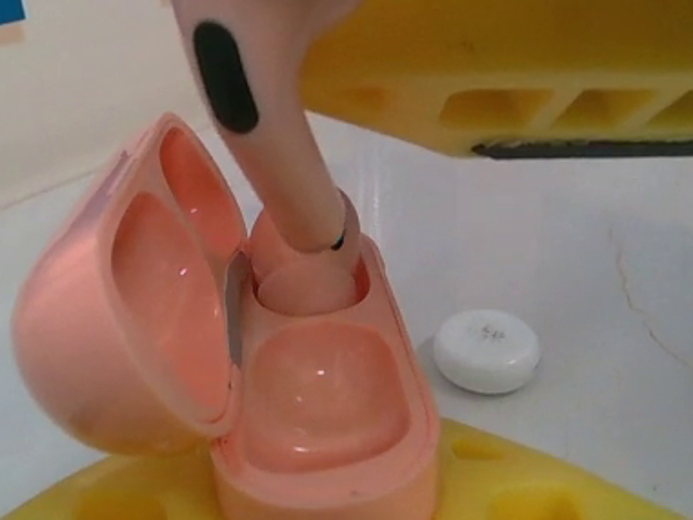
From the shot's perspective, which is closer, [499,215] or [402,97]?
[402,97]

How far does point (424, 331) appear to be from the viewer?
38.4 cm

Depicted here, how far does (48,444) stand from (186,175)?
10.81 inches

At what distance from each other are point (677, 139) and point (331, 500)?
0.05 m

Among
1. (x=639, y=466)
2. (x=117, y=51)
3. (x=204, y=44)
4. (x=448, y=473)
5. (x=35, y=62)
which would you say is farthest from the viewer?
(x=117, y=51)

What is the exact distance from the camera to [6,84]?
537mm

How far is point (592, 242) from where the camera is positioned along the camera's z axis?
45.3 centimetres

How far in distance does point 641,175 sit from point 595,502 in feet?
1.67

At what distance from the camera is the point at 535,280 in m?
0.42

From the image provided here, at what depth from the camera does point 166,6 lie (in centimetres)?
62.7

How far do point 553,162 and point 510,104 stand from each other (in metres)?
0.51

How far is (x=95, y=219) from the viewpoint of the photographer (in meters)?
0.06

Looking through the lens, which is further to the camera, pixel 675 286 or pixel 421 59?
pixel 675 286

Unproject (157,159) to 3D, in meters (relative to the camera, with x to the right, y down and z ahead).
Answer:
(-0.022, -0.012, 0.080)

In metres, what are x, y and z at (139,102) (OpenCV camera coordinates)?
(-0.189, -0.144, 0.637)

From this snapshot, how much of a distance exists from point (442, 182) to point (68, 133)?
31.7 cm

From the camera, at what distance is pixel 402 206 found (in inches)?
20.08

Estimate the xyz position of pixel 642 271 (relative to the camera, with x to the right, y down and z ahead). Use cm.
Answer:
(17.2, 0.6, 42.3)

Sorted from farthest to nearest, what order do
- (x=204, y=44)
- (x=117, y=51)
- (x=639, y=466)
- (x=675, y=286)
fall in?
1. (x=117, y=51)
2. (x=675, y=286)
3. (x=639, y=466)
4. (x=204, y=44)

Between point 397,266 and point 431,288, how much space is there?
3.0cm

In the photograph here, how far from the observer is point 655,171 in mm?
537

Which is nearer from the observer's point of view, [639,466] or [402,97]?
[402,97]

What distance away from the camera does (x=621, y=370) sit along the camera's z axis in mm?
351
